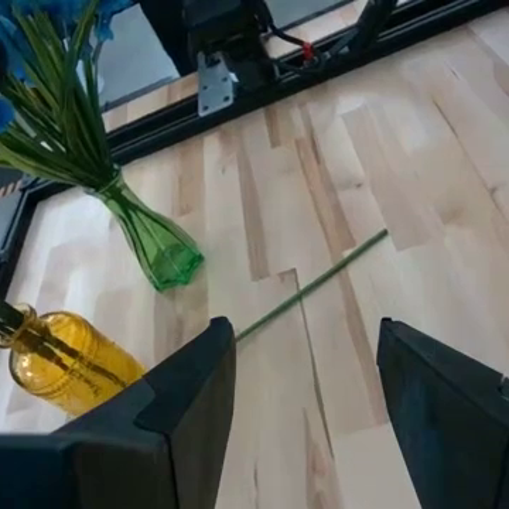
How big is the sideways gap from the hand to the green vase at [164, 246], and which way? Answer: Left 109 millimeters.
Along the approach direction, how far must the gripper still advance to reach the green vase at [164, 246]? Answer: 317 millimeters.
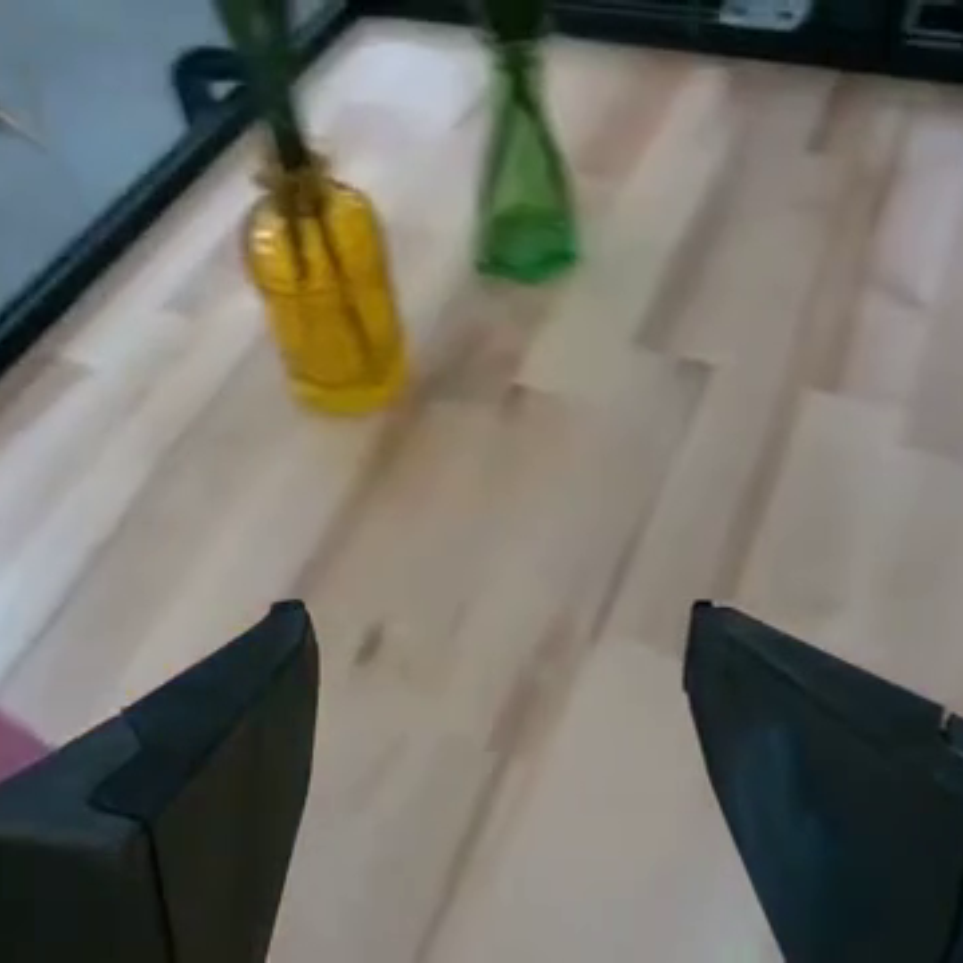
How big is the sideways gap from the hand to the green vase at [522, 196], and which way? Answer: Right 38 millimeters.
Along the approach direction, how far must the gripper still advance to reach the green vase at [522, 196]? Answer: 378 millimeters.
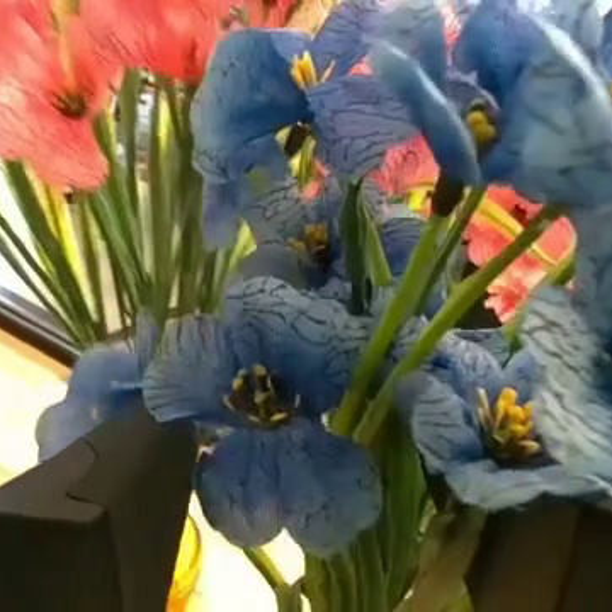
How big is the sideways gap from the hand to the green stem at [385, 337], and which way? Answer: Right 9 millimeters.
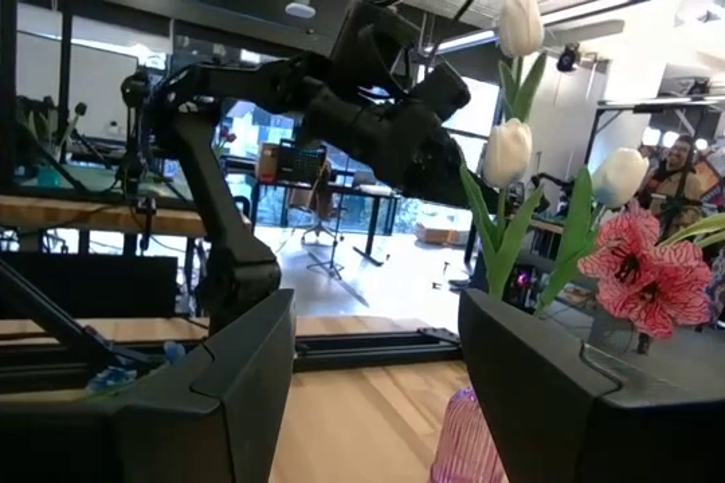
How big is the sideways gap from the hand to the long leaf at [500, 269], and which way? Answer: Right 107 millimeters.
